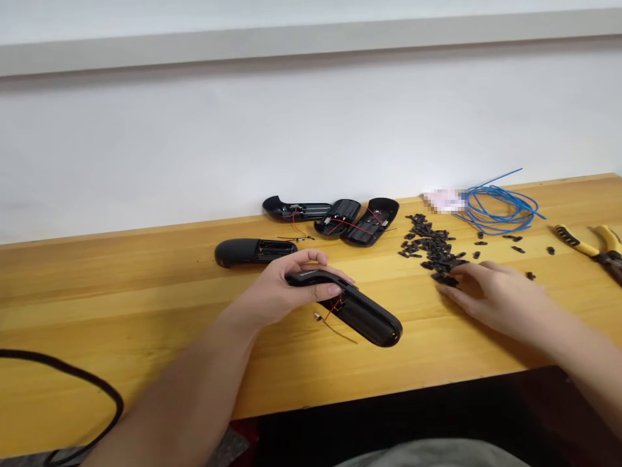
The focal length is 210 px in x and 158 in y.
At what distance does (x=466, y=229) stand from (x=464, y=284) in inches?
5.72

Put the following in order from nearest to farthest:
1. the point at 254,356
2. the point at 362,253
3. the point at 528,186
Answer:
the point at 254,356 → the point at 362,253 → the point at 528,186

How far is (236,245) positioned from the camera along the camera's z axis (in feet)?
1.19

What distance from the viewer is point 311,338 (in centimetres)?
27.2

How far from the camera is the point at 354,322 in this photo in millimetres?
211

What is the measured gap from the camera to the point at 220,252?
36.4 centimetres

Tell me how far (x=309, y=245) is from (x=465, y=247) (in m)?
0.28

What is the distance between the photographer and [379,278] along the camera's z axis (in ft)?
1.04

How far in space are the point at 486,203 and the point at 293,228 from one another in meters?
0.42

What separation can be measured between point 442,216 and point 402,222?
86 millimetres

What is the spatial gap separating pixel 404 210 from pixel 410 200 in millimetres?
46

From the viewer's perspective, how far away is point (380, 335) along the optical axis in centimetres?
18.9

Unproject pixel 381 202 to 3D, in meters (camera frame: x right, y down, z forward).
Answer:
(0.133, -0.077, 0.377)

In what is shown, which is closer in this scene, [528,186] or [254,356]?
[254,356]

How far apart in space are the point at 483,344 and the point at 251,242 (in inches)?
14.50

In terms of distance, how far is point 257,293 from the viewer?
0.737 feet

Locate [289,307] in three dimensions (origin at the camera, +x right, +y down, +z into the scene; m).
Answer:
(-0.021, 0.097, 0.211)

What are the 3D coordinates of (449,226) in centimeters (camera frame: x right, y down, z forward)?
(26.7, -1.9, 36.4)

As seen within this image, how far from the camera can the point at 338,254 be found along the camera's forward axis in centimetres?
36.7

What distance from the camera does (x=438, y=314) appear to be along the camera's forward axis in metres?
0.26

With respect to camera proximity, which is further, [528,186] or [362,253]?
[528,186]

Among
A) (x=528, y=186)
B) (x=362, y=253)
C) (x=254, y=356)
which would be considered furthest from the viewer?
(x=528, y=186)
